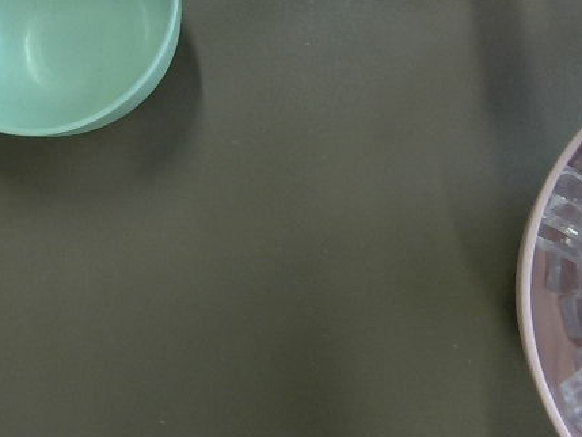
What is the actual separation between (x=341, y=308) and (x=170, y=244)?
0.328ft

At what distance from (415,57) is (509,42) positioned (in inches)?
2.06

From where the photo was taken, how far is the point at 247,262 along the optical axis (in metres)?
0.345

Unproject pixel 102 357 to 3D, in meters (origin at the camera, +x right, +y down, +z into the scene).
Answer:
(-0.102, 0.075, 0.349)

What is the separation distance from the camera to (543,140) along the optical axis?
334 mm

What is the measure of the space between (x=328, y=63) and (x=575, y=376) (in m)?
0.204

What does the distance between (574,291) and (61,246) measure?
271 millimetres

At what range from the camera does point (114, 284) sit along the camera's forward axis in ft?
1.152

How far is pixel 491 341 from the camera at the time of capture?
1.076ft

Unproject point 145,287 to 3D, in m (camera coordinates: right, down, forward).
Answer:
(-0.079, 0.037, 0.349)

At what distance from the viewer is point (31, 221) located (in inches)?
14.12

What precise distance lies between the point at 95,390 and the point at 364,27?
0.814 feet

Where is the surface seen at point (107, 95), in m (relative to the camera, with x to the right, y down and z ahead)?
(-0.102, -0.068, 0.351)

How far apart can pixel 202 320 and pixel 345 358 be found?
0.080 metres

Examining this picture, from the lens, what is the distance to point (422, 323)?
0.333m

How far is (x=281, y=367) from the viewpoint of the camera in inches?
13.34

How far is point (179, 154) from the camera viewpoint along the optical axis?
0.354 metres

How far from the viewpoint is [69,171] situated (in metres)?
0.359
